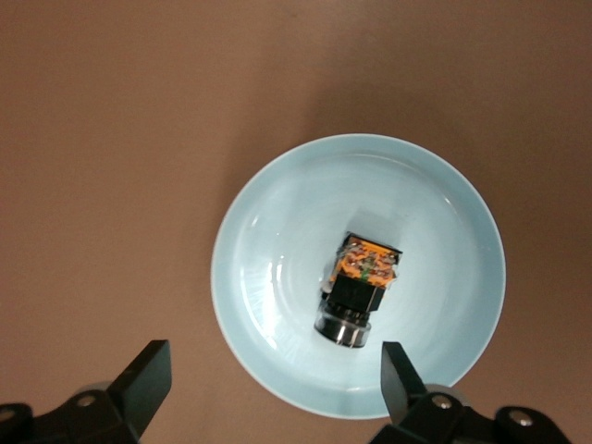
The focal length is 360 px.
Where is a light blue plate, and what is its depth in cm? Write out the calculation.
Pixel: (381, 189)
Endpoints: (224, 336), (490, 212)
Size in the image = sqrt((490 - 224)^2 + (336 - 212)^2) = 293 px
True size ≈ 18.4 cm
Depth = focal length * true size / size in the image = 360 * 18.4 / 293 = 22.6 cm
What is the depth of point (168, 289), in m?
0.253
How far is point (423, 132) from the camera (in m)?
0.233
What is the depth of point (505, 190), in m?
0.234
